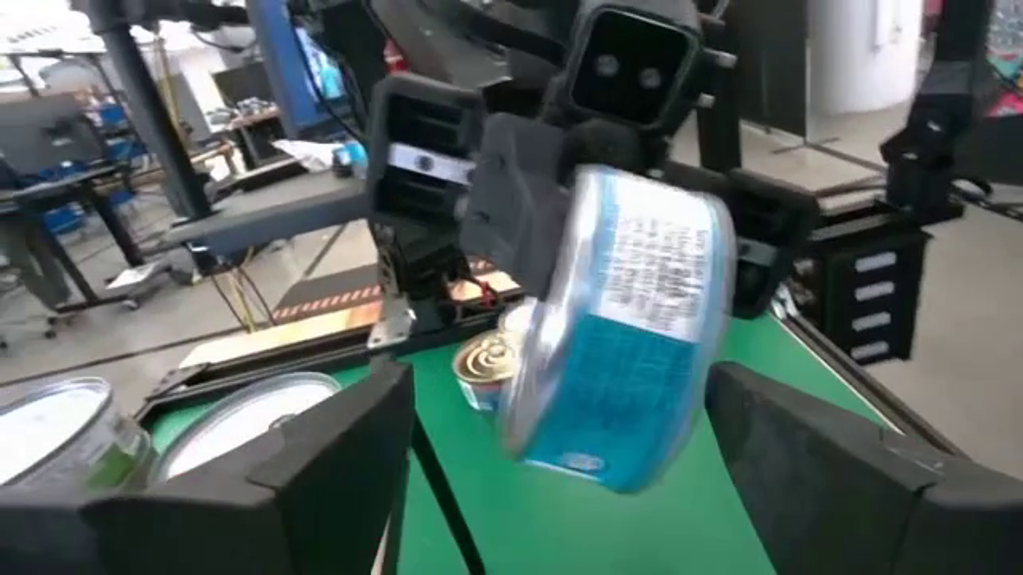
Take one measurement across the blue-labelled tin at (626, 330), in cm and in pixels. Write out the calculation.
Actual size ≈ 6.8 cm
Edges: (578, 474), (674, 188)
Size in the image = √((674 − 578)² + (474 − 188)²) = 302 px
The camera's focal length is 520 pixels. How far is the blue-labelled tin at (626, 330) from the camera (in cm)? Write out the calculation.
Distance from the camera = focal length × actual size ÷ size in the image = 520 × 6.8 ÷ 302 = 11.7 cm
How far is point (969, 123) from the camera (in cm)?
54.9
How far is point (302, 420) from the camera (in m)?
0.076
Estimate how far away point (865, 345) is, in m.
0.643
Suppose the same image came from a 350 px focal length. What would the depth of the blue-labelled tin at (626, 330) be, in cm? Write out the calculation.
Distance from the camera = focal length × actual size ÷ size in the image = 350 × 6.8 ÷ 302 = 7.9 cm
